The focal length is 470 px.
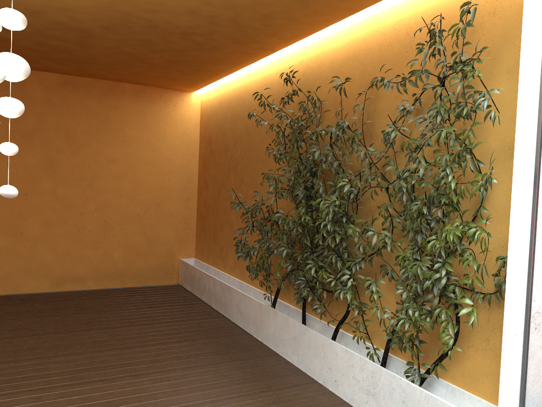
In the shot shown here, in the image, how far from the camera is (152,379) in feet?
12.4

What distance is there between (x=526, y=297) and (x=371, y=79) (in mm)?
2096

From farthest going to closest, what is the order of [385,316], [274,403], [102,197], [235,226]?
[102,197], [235,226], [274,403], [385,316]

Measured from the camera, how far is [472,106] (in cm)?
268

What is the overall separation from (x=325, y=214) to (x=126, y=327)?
2.77 metres

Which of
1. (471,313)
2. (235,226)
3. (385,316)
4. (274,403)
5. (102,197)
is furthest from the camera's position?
(102,197)

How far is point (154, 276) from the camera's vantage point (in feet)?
23.6

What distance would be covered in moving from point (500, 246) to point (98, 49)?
14.6 feet

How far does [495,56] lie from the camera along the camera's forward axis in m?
2.75

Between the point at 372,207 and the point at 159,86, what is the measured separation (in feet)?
14.7

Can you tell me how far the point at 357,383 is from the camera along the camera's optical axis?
342 centimetres

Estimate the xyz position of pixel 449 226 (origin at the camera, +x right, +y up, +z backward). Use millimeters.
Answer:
(930, -117, -2450)

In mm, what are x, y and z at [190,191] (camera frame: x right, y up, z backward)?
(-1260, 195, -7375)

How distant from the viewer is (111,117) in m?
6.77

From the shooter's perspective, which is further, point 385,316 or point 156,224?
point 156,224

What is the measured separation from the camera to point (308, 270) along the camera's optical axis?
372 centimetres

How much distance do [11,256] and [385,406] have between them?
209 inches

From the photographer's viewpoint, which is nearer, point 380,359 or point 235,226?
point 380,359

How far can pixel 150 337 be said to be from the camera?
187 inches

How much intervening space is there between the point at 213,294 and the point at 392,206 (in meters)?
3.40

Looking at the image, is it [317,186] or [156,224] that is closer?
[317,186]

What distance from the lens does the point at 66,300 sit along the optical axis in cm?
604

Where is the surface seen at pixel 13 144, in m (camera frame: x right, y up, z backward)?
(-1.17, 0.27, -2.13)
